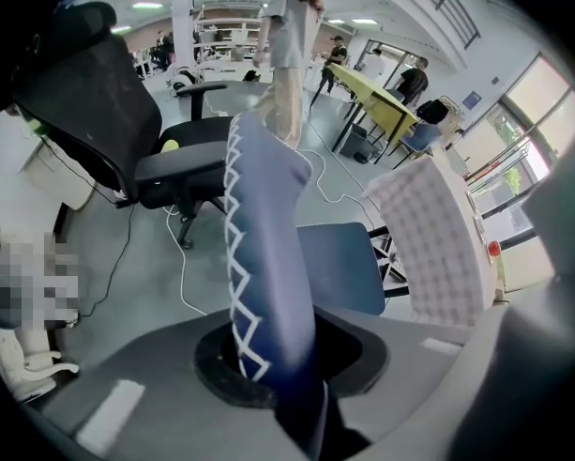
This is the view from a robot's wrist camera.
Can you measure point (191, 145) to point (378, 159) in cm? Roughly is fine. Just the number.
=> 188
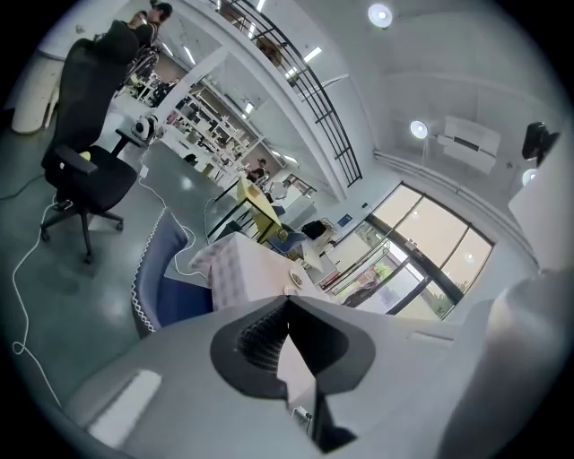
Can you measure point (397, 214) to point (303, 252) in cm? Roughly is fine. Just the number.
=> 323
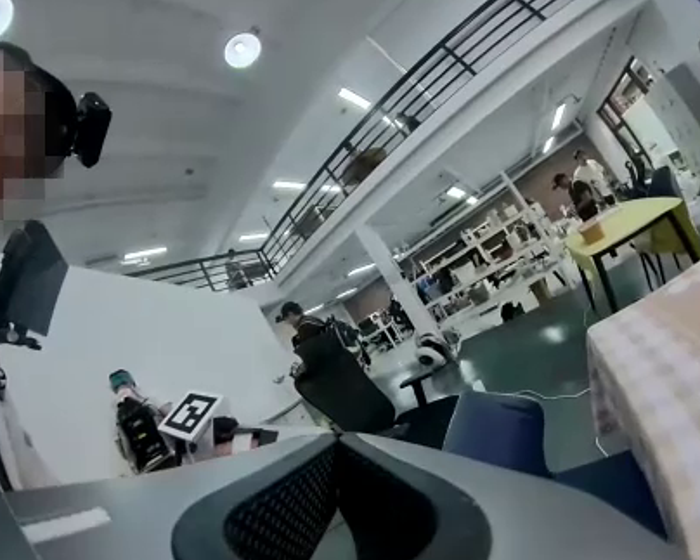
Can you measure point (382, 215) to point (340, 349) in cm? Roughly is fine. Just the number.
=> 318
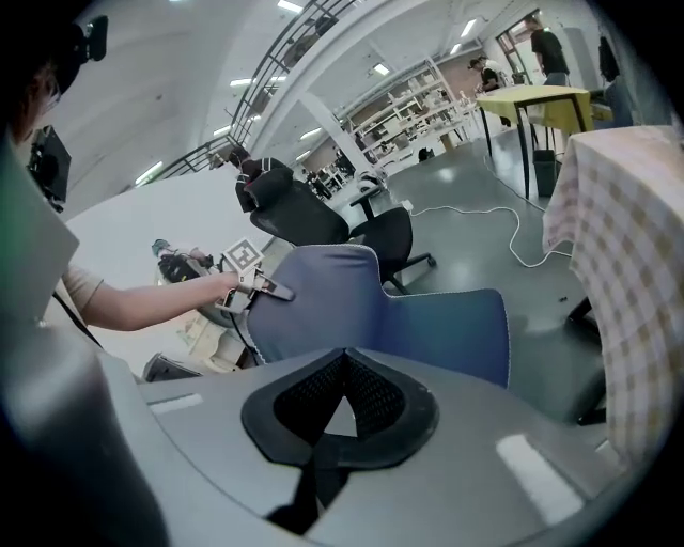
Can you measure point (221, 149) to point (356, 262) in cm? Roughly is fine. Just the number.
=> 524
